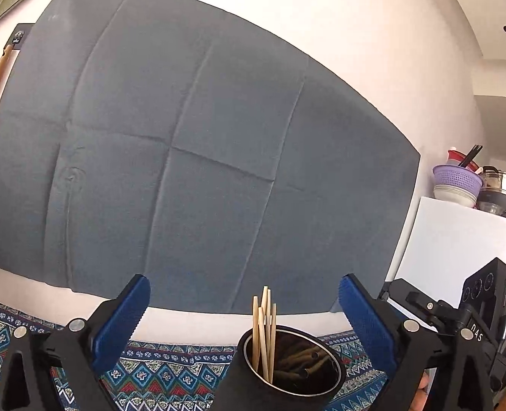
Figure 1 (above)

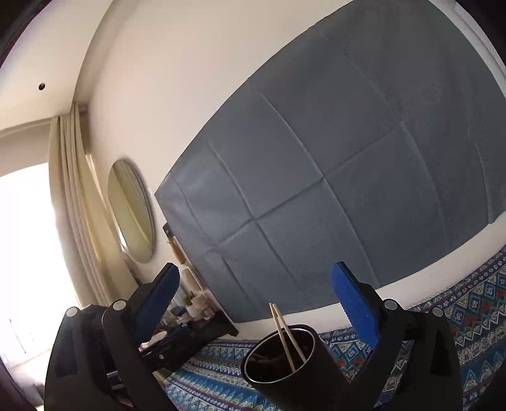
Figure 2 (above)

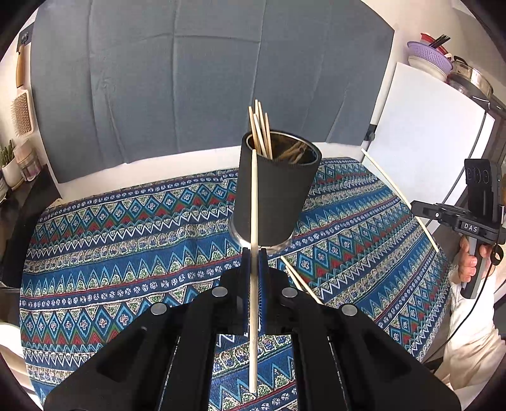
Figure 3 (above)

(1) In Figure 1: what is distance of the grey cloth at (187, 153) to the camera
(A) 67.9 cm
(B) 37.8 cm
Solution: B
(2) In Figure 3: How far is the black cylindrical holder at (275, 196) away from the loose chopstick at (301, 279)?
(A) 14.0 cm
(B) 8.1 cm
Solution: A
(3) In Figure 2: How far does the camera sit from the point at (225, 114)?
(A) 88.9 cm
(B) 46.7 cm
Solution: B
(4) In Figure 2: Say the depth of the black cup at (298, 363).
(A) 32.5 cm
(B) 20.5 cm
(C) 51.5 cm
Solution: B
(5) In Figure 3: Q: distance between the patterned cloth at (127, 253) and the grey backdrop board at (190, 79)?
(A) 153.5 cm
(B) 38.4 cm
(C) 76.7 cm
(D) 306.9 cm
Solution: B
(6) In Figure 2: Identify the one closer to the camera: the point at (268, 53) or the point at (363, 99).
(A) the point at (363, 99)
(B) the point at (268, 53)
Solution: A
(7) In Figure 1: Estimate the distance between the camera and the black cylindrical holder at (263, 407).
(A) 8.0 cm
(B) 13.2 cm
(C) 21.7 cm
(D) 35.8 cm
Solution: B
